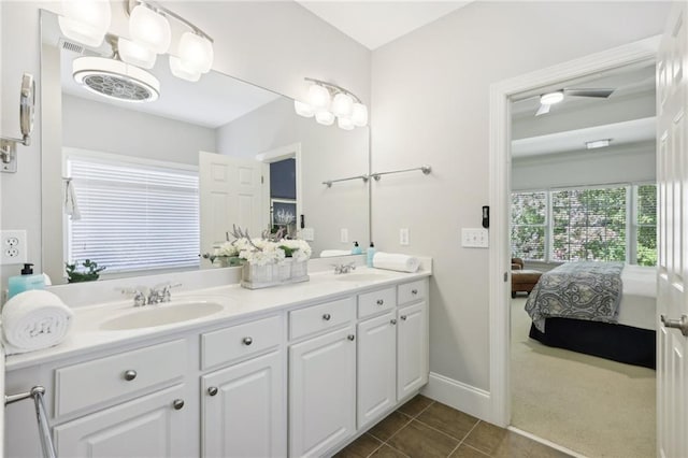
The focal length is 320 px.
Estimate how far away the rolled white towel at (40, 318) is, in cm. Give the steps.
Endpoints: (0, 322), (72, 322)
True size ≈ 19.6 cm
Size in the image = 72 − 0 = 72 px
Distance = focal length × true size / size in the image = 320 × 19.6 / 72 = 87.1 cm
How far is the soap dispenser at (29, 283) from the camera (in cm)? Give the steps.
Endpoints: (7, 290), (45, 277)
True size ≈ 14.0 cm
Size in the image = √((45 − 7)² + (290 − 277)²) = 40 px
Distance = focal length × true size / size in the image = 320 × 14.0 / 40 = 112.0 cm
